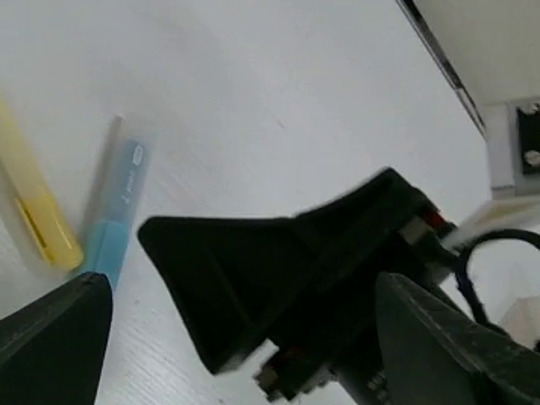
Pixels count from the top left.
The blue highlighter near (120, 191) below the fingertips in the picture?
No
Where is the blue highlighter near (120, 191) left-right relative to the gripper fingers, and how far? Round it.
Left 8 centimeters
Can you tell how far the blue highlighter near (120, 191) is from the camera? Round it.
35 centimeters
